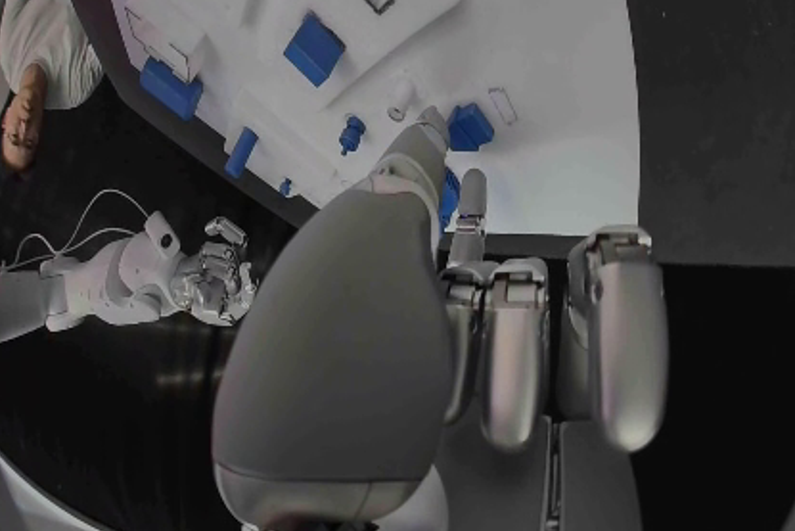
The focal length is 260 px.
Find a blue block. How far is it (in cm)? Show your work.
Position in the image: (313, 48)
Edge pixels: (297, 67), (331, 33)
Apparent span = sqrt((331 - 297)**2 + (67 - 33)**2) = 48 px
Physical span ~ 2.0 cm
Distance = focal length * physical span / apparent span = 260 * 2.0 / 48 = 10.8 cm
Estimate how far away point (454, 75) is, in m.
0.117
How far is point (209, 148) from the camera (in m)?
0.282
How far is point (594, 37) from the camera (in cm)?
7.5
